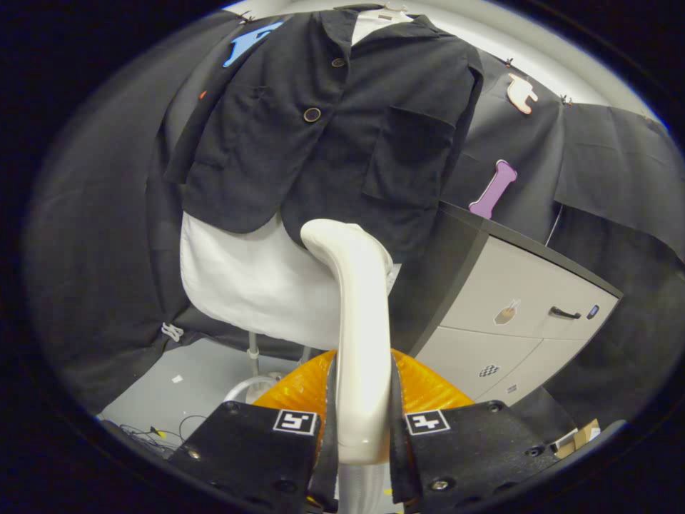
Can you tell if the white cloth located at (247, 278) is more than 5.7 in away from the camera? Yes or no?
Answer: yes
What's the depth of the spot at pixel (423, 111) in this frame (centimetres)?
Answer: The depth is 23.9 cm.
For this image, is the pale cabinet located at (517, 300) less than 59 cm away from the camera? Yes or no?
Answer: yes
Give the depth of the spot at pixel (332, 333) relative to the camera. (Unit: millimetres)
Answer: It's roughly 327 mm from the lens.
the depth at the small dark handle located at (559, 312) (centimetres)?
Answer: I'd say 24.3 cm.
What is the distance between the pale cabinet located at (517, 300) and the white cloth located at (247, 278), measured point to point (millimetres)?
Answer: 379 mm
